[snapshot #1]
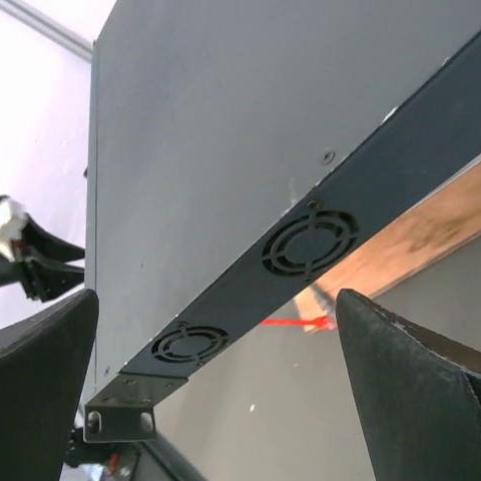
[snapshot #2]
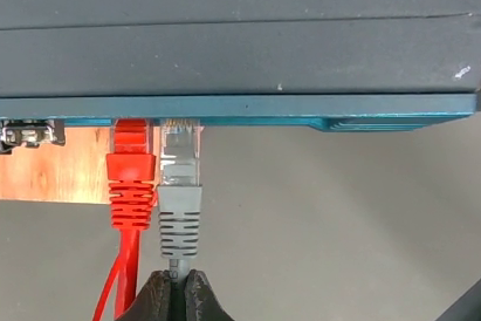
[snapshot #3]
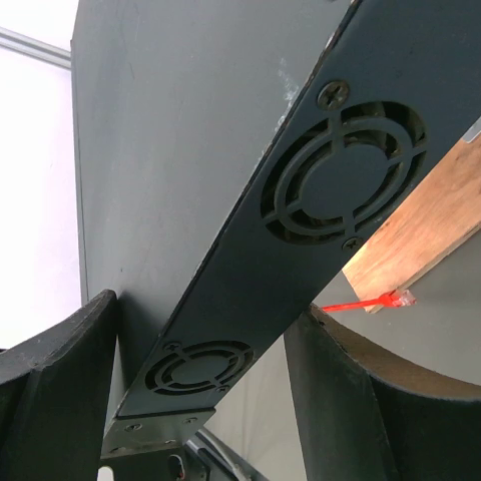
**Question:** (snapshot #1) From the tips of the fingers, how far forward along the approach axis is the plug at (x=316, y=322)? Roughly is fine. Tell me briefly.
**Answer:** The along-axis distance from the fingertips to the plug at (x=316, y=322) works out to 0.15 m.

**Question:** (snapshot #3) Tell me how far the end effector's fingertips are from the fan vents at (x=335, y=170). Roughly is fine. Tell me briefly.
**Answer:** The distance from the fingertips to the fan vents at (x=335, y=170) is 0.08 m.

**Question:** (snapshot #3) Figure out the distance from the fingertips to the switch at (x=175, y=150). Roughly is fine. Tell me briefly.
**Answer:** The switch at (x=175, y=150) sits 0.06 m from the gripper's fingertips.

